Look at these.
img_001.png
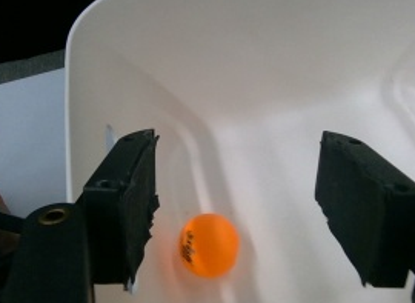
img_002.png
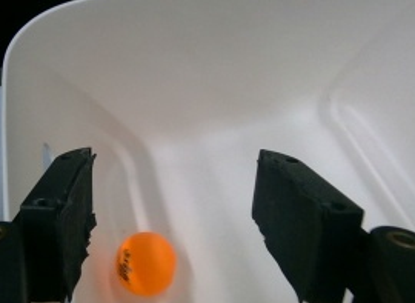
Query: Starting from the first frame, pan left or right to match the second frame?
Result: right
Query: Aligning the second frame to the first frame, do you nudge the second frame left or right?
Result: right
